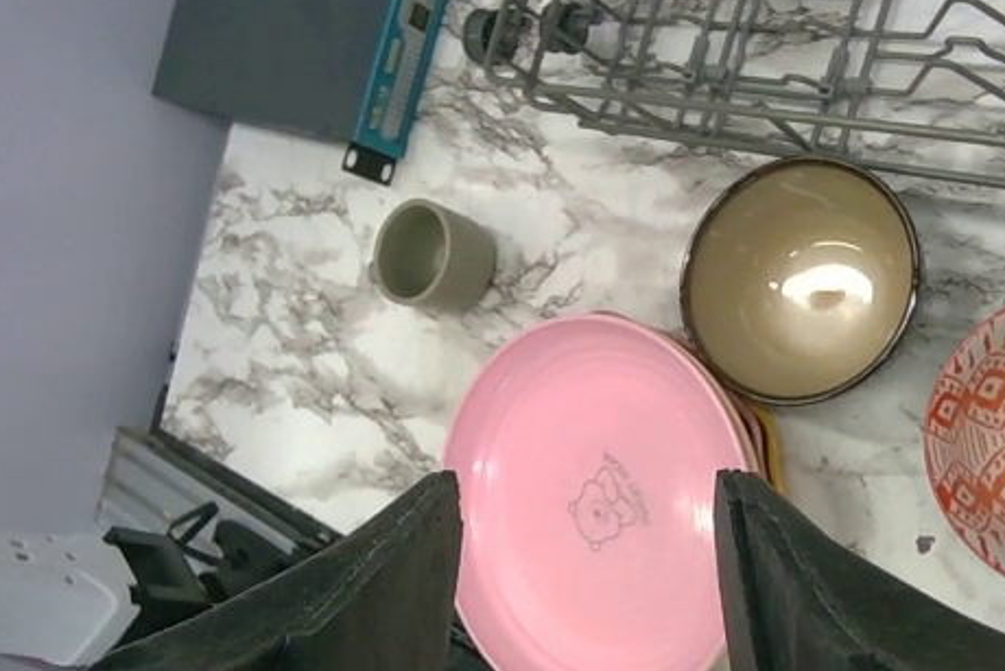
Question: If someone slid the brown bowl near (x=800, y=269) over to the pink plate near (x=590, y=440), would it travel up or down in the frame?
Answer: down

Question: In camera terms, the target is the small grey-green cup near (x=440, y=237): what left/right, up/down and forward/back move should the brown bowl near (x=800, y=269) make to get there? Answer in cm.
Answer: 20.8 cm left / 3.8 cm up / 13.1 cm forward

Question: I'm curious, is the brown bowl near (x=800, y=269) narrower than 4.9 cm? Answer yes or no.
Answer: no

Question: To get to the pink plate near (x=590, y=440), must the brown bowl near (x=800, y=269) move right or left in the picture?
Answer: left

